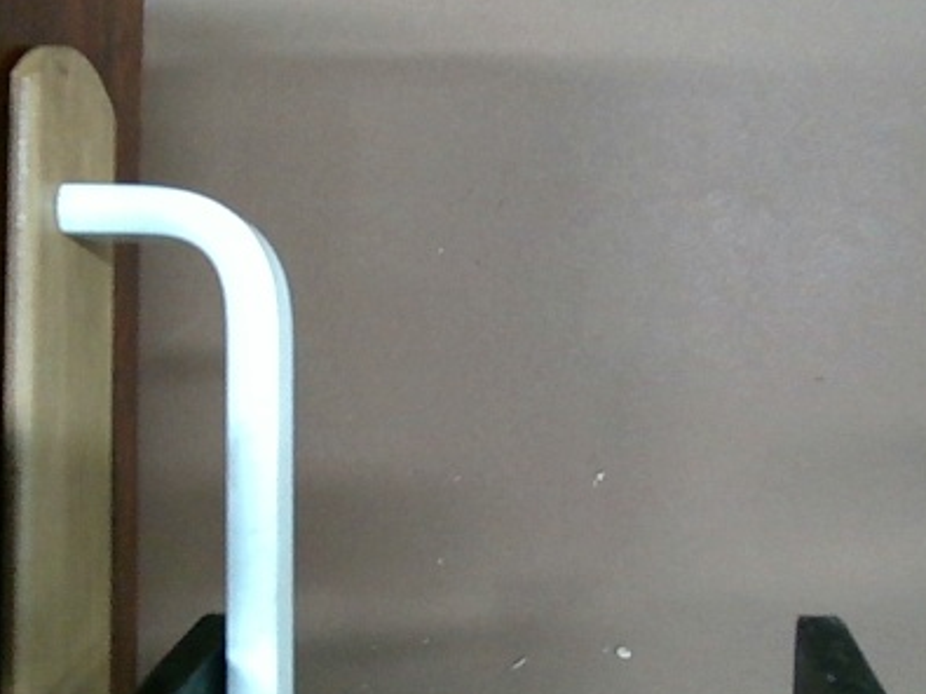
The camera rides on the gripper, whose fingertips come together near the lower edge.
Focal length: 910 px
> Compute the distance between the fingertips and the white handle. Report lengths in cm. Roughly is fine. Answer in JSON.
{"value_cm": 10}
